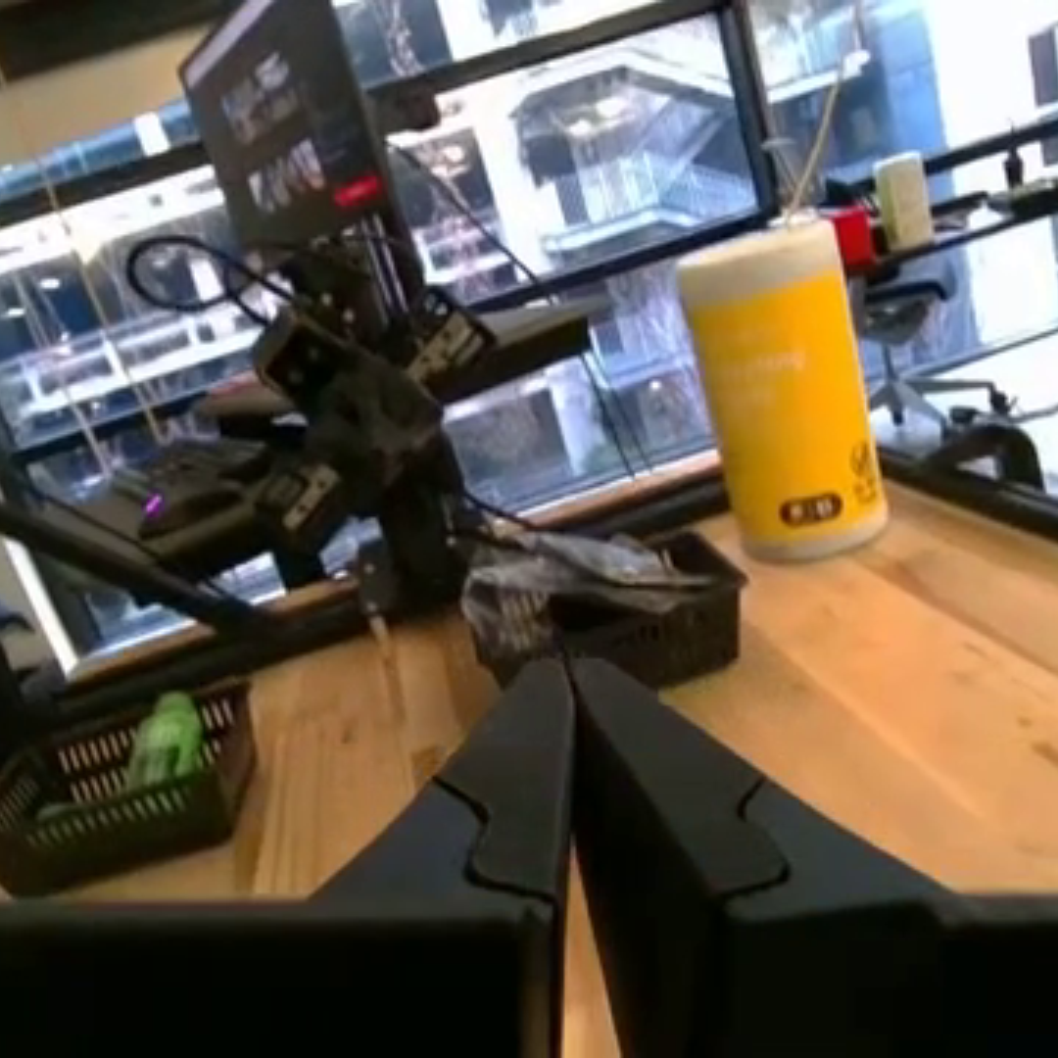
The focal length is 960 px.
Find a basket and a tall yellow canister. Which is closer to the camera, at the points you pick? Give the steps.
Basket: at (127, 827), depth ~ 51.5 cm
Tall yellow canister: at (759, 283), depth ~ 59.8 cm
Depths: 51.5 < 59.8
Closer: basket
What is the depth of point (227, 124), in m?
1.47
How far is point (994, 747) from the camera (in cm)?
41.3
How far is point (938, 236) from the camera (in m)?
2.32
